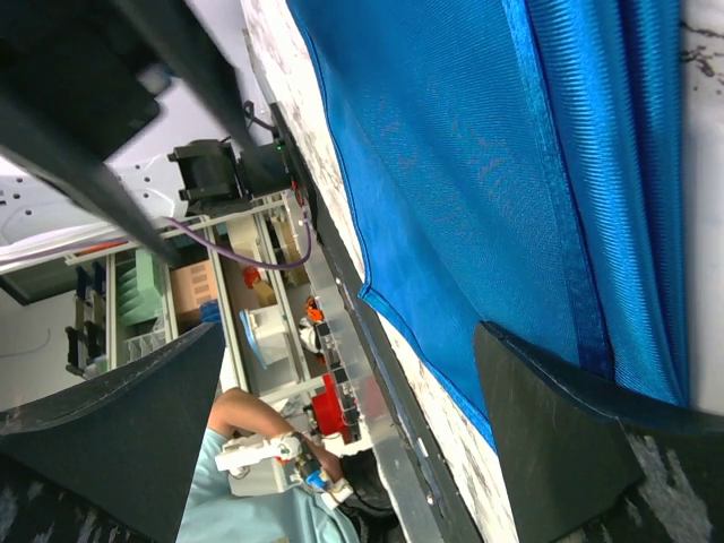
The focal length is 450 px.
### What's the distance to the point at (320, 33) from the camera position?
(A) 590 mm
(B) 977 mm
(C) 357 mm
(D) 215 mm
D

### Is it the case that the point at (597, 364) lies farther from the camera than the point at (274, 313)?
(A) Yes
(B) No
B

### Estimate the distance between the camera and the point at (523, 338).
(A) 737 mm
(B) 124 mm
(C) 224 mm
(D) 406 mm
B

### closest to cam between the point at (235, 354) and the point at (242, 399)?
(A) the point at (242, 399)
(B) the point at (235, 354)
A

### Estimate how far from the lens the point at (256, 225) is.
(A) 1715 mm
(B) 2930 mm
B

